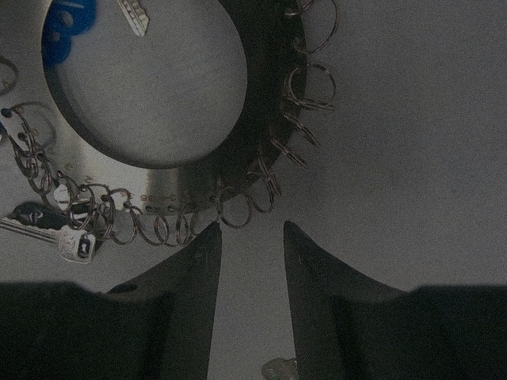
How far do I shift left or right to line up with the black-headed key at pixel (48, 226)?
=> Probably 11.3 cm left.
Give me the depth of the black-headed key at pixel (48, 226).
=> About 17.0 cm from the camera.
